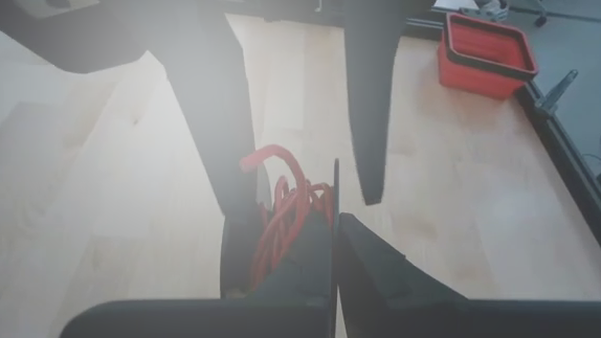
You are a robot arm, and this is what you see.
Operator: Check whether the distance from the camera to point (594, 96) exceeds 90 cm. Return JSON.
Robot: {"estimate": true}
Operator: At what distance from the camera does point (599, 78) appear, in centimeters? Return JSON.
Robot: {"estimate_cm": 203.5}
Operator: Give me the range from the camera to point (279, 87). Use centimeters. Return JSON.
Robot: {"estimate_cm": 41.2}
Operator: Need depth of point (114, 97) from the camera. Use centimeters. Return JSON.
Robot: {"estimate_cm": 36.7}
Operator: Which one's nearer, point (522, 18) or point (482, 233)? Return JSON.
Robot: {"estimate": "point (482, 233)"}
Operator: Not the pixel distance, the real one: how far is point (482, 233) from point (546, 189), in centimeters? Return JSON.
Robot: {"estimate_cm": 11.3}
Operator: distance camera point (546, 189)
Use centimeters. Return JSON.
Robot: {"estimate_cm": 36.5}
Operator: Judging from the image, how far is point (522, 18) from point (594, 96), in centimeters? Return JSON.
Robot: {"estimate_cm": 83.2}
